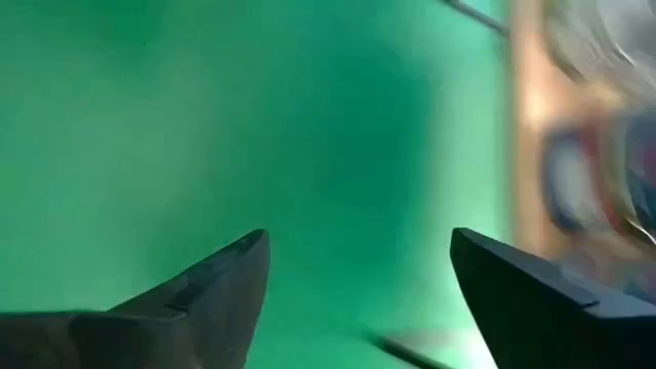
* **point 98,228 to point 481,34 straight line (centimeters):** 46.9
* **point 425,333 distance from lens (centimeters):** 33.3
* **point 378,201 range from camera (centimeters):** 33.0
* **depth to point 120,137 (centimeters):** 23.9
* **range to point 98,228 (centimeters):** 22.6
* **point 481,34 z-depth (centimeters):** 43.3
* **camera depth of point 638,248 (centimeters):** 18.0
